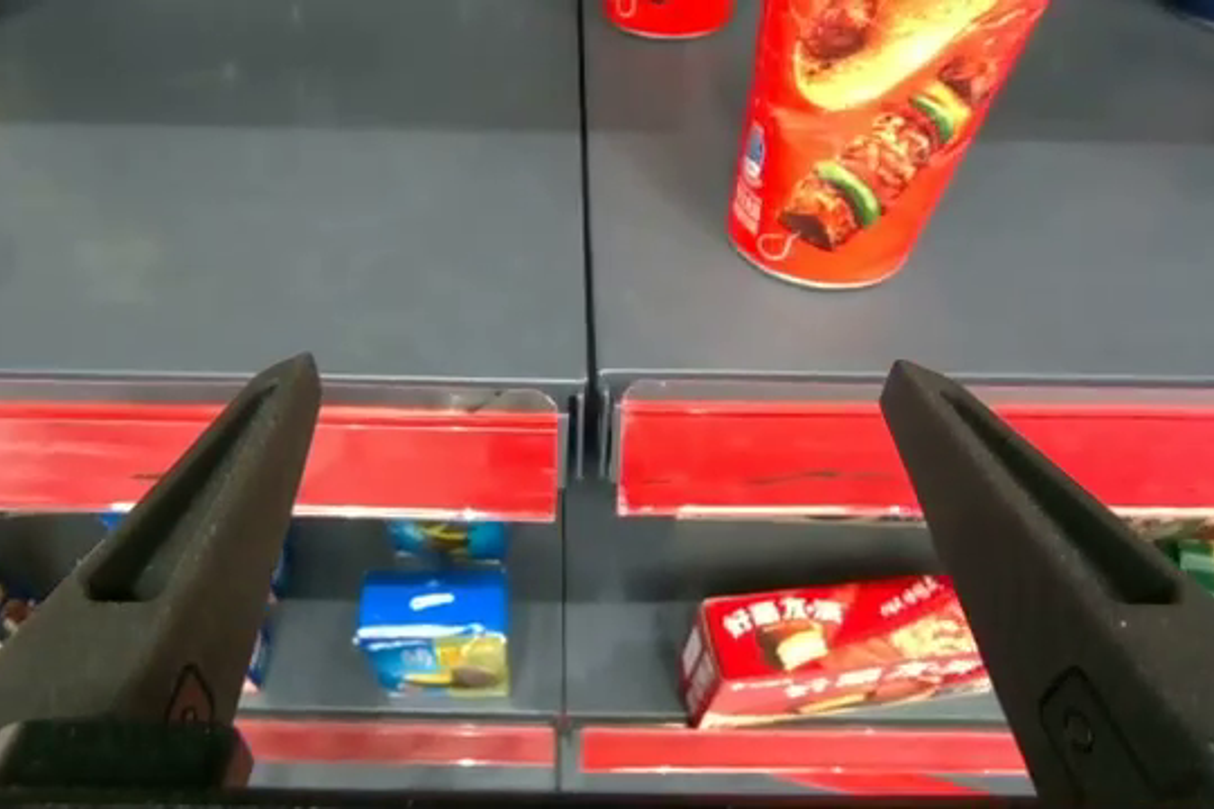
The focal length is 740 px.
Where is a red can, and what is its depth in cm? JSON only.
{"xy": [862, 135], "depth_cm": 20.5}
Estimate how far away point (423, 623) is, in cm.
46.7
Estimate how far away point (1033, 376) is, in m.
0.22
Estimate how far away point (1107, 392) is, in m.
0.22
